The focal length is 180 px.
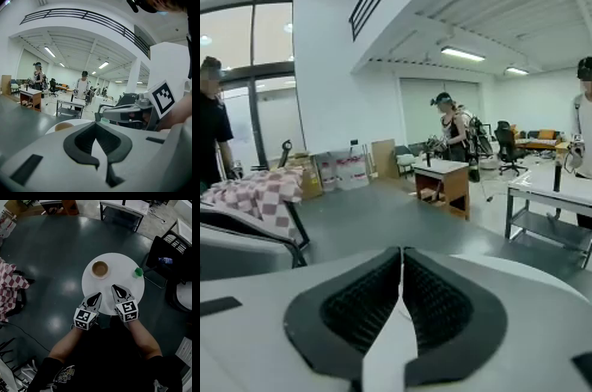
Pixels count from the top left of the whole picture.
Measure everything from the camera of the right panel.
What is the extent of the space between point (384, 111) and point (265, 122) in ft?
8.608

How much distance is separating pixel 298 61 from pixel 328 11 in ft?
4.517

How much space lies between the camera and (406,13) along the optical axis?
56.52 inches

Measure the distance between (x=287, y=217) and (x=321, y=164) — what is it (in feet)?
7.754

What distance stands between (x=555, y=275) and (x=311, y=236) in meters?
2.220

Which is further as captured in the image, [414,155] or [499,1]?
[414,155]

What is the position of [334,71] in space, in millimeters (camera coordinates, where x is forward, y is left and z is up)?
(3099, 1337, 2554)

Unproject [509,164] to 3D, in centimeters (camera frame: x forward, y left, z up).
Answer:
(377.5, -269.9, 66.3)

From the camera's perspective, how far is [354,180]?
10.777 ft

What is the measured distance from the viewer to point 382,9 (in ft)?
5.434

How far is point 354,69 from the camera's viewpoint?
311.4 centimetres

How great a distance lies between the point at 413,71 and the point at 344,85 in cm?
184.1

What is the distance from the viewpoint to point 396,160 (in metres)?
4.151

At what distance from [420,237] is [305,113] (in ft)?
10.487

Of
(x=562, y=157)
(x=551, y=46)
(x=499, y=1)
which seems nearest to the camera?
(x=499, y=1)

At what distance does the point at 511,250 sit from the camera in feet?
4.280

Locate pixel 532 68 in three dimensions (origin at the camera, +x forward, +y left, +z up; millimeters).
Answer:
(3638, -4085, 3569)

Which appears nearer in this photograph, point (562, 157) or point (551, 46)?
point (551, 46)

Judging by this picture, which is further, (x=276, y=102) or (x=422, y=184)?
(x=276, y=102)

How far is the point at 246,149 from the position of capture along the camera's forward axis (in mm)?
3032

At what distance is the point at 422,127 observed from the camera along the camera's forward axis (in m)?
4.477

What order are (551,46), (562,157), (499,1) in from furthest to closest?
(562,157) → (551,46) → (499,1)

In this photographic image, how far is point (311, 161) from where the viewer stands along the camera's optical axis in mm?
3097
